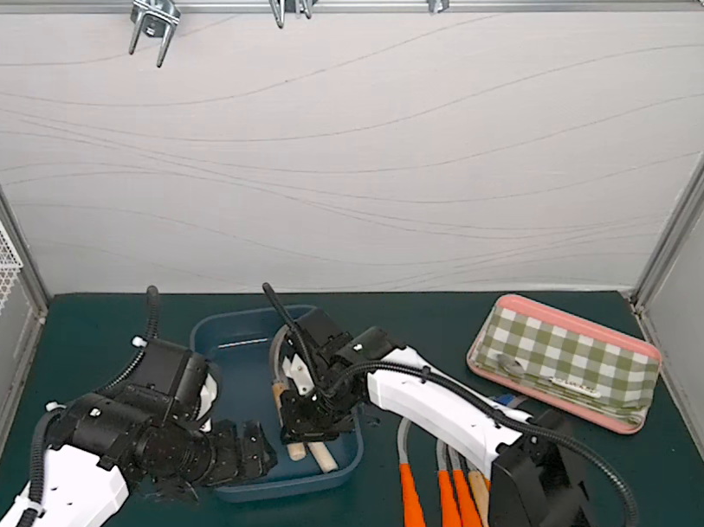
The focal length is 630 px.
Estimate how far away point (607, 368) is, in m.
1.122
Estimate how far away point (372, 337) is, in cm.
75.0
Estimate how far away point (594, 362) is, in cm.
113.5
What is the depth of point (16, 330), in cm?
121.2
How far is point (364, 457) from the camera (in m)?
0.931
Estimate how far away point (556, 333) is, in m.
1.165
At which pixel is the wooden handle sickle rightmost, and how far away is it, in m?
(324, 458), 0.993 m
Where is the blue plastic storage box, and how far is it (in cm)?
(235, 342), 113.5 cm
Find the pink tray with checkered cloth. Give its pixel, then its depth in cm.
(593, 371), 112.0 cm
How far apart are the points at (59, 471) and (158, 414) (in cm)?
10.8
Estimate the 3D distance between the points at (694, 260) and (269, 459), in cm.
87.3
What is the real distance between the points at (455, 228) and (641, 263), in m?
0.380
